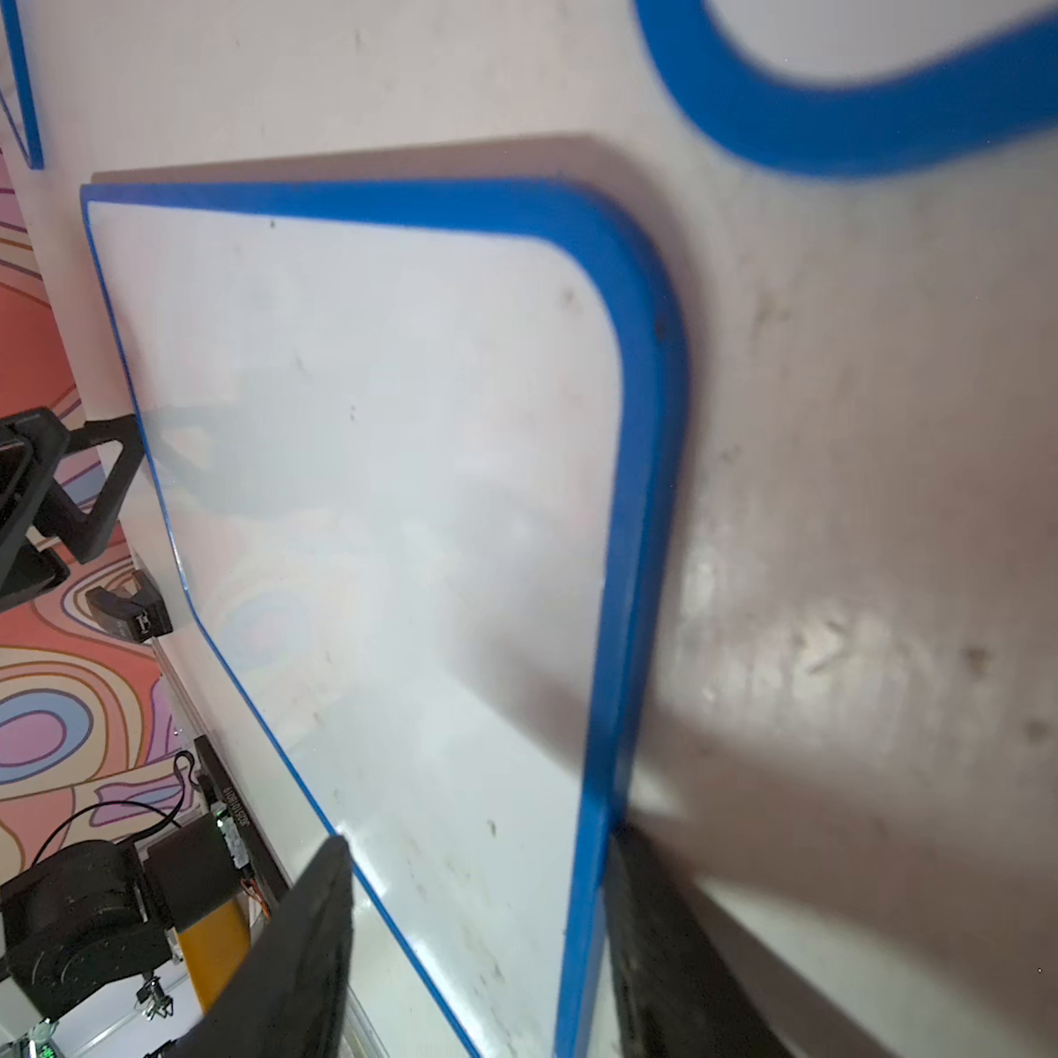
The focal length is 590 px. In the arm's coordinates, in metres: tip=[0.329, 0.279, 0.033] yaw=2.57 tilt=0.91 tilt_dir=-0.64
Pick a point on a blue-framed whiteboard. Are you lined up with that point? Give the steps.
Blue-framed whiteboard: pixel (338, 453)
Going straight down, the gripper lands at: (578, 800)
Offset right in the image ≈ -0.063 m
Offset up in the image ≈ 0.048 m
Image right, in the arm's axes = (cos(yaw), sin(yaw)) = (cos(2.57), sin(2.57)) = (-0.841, 0.541)
Image up, in the arm's axes = (-sin(yaw), cos(yaw)) = (-0.541, -0.841)
Move = offset right × image right + offset up × image up = -0.063 × (-0.841, 0.541) + 0.048 × (-0.541, -0.841) = (0.027, -0.074) m
Goal = tip + move = (0.329, 0.279) + (0.027, -0.074) = (0.356, 0.205) m
Length of the move = √(0.027² + (-0.074)²) = 0.079 m
Lined up (within 0.02 m)? 0.079 ≥ 0.02, so no
